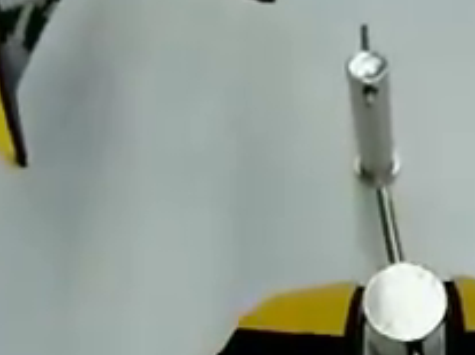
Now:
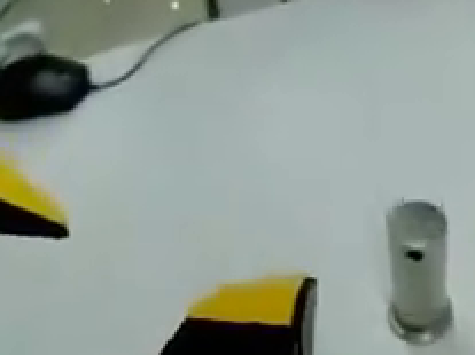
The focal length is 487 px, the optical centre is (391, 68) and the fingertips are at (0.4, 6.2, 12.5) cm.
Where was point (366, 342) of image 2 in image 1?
[472, 62]
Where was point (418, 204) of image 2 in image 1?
out of view
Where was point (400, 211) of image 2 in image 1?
out of view
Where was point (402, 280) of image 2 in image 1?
out of view
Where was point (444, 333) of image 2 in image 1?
out of view
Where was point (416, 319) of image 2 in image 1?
out of view
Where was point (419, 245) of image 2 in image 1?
out of view
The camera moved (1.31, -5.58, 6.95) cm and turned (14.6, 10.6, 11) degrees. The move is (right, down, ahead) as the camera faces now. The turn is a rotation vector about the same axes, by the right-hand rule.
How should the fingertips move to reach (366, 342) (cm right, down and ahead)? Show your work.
Same point in image 1: (472, 62)
Lens distortion: too large to triangulate
Estimated depth ≈ 17.1 cm
Right of the camera ≈ -1.0 cm
Down from the camera ≈ 10.9 cm
Offset = (right, down, depth) − fingertips = (-1.0, 10.9, 17.1) − (0.4, 6.2, 12.5) = (-1.4, 4.7, 4.6) cm
Between the fingers? no
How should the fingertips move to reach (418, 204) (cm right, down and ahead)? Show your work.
Same point in image 1: out of view, so can't triangulate
Estimated depth ≈ 15.1 cm
Right of the camera ≈ 0.9 cm
Down from the camera ≈ 4.4 cm
Offset = (right, down, depth) − fingertips = (0.9, 4.4, 15.1) − (0.4, 6.2, 12.5) = (0.5, -1.8, 2.6) cm
Between the fingers? no
